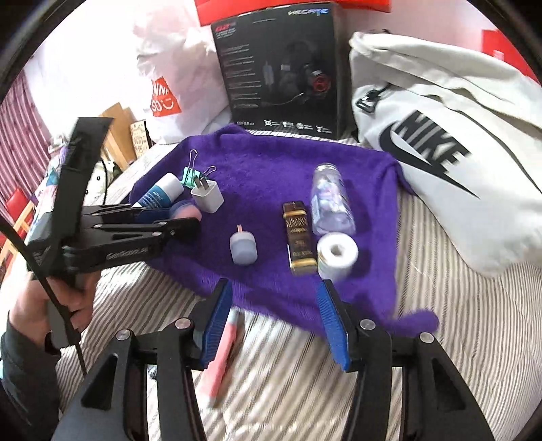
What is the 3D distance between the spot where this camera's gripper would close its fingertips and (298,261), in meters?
0.046

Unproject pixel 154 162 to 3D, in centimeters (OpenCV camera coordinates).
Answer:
(-25.5, -14.4, 37.2)

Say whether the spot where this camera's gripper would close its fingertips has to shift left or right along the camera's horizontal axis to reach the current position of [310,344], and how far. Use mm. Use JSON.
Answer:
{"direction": "right", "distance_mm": 25}

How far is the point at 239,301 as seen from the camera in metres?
0.143

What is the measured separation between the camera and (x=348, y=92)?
25.9cm

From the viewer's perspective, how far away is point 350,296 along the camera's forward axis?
15.2 cm

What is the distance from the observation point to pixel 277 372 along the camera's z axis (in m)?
0.129

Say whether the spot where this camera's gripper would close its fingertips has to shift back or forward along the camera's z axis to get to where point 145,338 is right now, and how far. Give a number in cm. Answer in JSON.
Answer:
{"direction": "back", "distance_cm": 6.3}

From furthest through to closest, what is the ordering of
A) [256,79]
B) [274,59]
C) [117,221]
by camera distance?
[256,79], [274,59], [117,221]

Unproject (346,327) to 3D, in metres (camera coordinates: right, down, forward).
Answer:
(0.028, 0.039, 0.073)

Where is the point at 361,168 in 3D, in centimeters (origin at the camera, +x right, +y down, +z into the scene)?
(10.5, -7.5, 23.0)

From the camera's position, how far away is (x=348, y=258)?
14.3 cm

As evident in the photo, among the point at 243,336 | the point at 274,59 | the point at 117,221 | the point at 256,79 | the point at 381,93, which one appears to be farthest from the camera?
the point at 256,79

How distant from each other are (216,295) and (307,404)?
0.107 meters

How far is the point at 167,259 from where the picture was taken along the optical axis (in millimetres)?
163

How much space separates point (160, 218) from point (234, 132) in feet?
0.595

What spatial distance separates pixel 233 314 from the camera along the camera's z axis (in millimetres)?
161

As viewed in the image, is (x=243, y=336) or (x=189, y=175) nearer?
(x=243, y=336)

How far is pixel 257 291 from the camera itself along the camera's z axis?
13.5 centimetres

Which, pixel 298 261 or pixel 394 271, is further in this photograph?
pixel 298 261

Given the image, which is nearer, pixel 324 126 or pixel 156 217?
pixel 156 217

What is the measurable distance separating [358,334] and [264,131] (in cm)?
37.6

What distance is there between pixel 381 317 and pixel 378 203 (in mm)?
122

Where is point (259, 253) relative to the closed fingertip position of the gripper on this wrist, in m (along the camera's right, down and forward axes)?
(-0.015, -0.015, 0.063)

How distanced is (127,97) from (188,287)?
2.910 ft

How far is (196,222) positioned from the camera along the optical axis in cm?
20.7

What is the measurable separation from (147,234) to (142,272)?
9.2 cm
